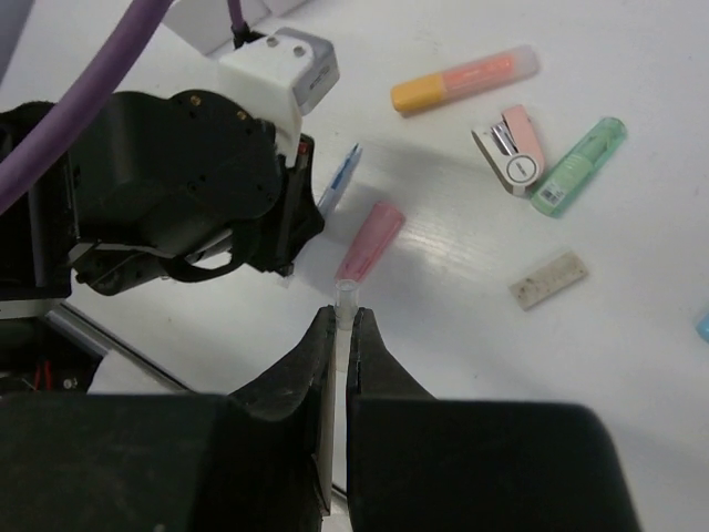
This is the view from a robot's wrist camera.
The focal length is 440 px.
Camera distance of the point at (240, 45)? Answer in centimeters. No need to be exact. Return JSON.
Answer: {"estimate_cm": 25}
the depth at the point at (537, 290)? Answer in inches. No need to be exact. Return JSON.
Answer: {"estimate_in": 13}
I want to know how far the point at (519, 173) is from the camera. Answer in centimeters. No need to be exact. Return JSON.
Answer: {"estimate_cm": 32}
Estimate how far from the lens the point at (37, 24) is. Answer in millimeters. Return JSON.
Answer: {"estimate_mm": 560}
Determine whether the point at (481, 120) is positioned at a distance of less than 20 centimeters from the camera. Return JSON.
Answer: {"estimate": false}
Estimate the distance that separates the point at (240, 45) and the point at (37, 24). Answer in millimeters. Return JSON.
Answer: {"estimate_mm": 507}
